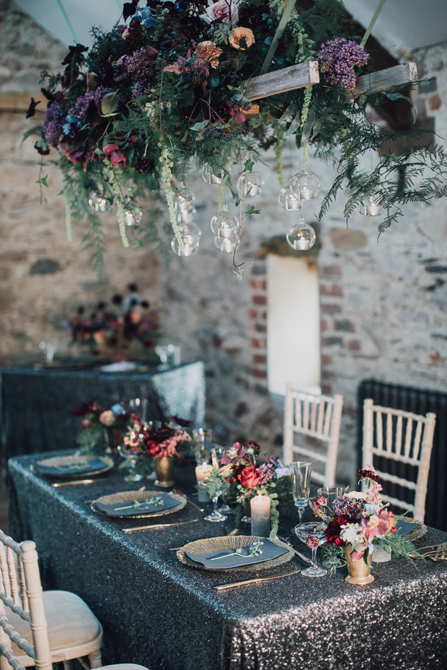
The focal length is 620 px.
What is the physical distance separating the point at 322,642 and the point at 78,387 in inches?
113

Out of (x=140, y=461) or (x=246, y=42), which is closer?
(x=246, y=42)

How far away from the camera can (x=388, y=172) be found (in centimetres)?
162

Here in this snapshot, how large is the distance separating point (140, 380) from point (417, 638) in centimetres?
260

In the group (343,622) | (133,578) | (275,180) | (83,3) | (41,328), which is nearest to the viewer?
(343,622)

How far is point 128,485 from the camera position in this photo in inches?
87.4

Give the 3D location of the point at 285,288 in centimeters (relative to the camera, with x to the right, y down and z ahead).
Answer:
(41, -31, 408)

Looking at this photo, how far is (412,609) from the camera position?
146 centimetres

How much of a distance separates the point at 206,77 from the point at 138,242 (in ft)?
2.30

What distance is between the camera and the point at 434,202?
9.52ft

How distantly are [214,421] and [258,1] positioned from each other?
10.9 feet

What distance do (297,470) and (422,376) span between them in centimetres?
159

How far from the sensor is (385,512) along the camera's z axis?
1.46 meters

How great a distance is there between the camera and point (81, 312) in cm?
450

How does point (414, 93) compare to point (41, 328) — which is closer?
point (414, 93)

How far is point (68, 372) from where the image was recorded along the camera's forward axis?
4.06 metres

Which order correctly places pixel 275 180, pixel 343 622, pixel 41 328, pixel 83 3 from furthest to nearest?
pixel 41 328, pixel 275 180, pixel 83 3, pixel 343 622

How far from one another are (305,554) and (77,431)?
262 centimetres

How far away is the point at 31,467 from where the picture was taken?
2.49 metres

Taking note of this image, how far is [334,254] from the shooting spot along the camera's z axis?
3494 millimetres

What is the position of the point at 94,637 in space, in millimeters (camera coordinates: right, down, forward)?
(-370, 869, 1783)

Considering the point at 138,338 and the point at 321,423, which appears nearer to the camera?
the point at 321,423

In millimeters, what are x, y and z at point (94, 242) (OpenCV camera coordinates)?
(-480, -344, 2305)
